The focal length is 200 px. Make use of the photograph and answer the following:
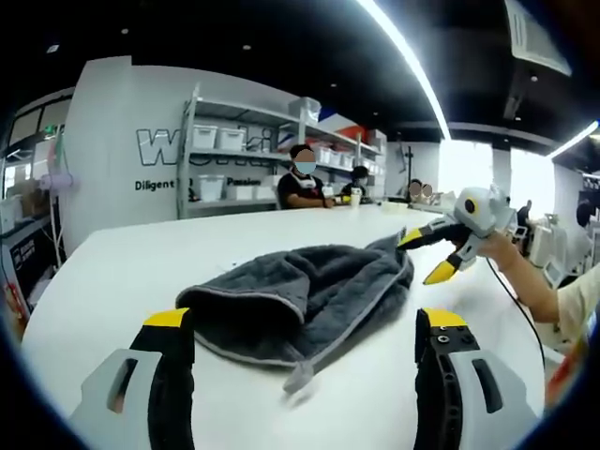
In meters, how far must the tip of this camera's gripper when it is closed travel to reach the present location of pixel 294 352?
0.088

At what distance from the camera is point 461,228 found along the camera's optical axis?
0.841 ft

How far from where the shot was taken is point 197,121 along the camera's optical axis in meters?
2.046

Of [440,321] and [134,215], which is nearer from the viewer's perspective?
[440,321]

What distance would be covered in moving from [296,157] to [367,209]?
2.623 feet

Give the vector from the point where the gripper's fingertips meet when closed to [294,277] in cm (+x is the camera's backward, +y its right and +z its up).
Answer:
(-14.0, -0.9, -2.3)

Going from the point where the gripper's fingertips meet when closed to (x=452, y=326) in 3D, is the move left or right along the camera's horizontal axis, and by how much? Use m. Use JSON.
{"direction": "right", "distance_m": 0.069}

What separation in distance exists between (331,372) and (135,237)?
70.1cm

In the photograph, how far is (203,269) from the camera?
1.192ft

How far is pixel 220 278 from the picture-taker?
247 mm

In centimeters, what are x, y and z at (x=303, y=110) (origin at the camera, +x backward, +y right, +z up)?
(-244.0, -0.5, 158.4)

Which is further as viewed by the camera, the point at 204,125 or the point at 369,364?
the point at 204,125

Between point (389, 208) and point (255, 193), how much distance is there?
1573 millimetres

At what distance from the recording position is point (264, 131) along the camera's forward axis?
9.317 ft

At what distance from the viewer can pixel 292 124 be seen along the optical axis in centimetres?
269.5

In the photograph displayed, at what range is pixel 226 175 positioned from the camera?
2.559 metres

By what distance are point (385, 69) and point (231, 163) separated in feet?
9.203

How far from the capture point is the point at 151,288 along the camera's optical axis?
0.257 meters

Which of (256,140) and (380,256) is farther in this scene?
(256,140)

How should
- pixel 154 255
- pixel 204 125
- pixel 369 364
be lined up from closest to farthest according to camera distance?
pixel 369 364
pixel 154 255
pixel 204 125

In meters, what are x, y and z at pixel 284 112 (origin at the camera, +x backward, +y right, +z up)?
(-3.033, -0.328, 1.914)

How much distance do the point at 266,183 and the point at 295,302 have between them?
8.126ft

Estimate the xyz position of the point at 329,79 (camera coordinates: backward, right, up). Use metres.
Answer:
(-2.625, 0.427, 2.391)

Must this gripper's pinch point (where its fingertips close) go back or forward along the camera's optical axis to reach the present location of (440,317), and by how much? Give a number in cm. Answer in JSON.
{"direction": "back", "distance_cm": 5.1}

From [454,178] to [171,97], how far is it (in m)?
6.887

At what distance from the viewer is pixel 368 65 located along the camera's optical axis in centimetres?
214.1

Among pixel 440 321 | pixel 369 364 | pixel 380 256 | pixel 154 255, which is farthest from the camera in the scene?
pixel 154 255
